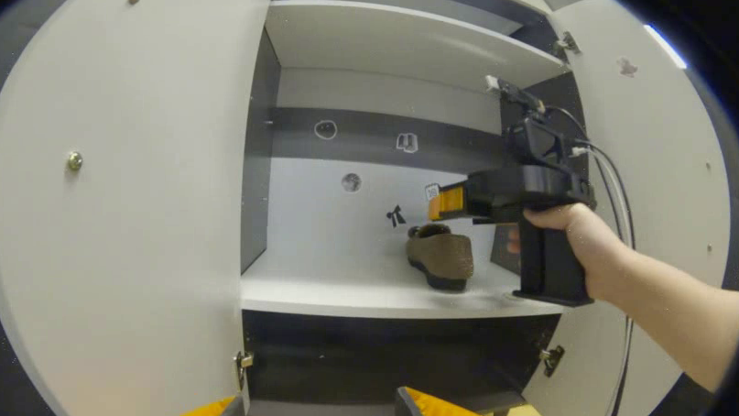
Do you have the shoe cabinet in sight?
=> Yes
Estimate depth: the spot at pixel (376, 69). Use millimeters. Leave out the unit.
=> 549
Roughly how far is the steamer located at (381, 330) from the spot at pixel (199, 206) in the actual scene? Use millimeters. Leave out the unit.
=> No steamer in view
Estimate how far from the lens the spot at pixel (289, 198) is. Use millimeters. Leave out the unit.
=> 534
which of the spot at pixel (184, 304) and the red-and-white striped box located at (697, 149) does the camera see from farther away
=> Not in frame
